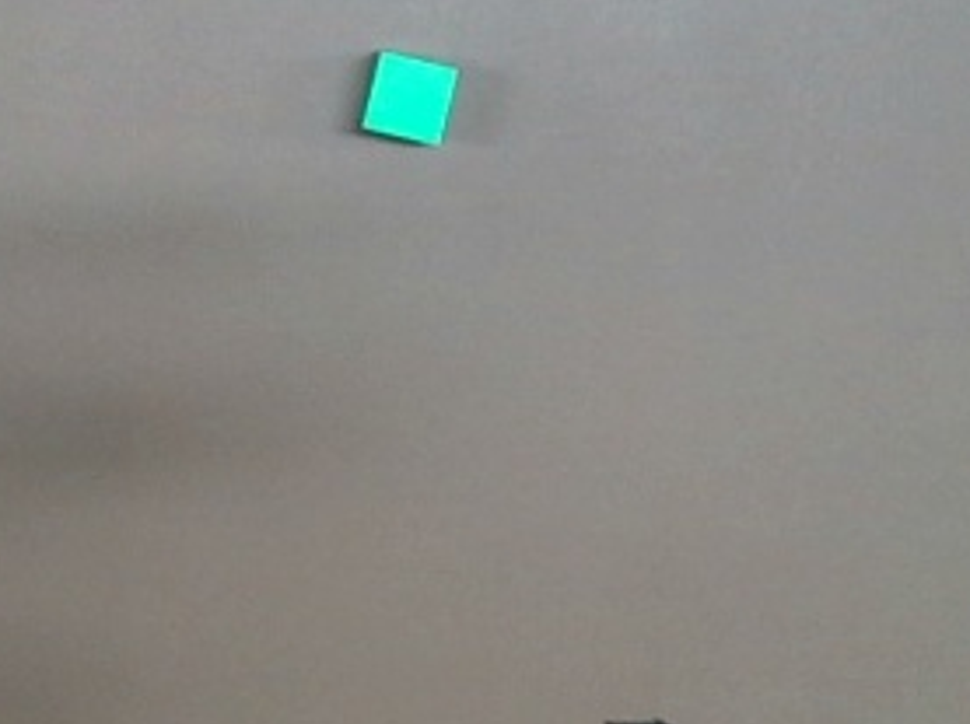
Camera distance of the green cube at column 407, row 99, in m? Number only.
0.606
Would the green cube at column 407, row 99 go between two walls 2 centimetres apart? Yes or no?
No.
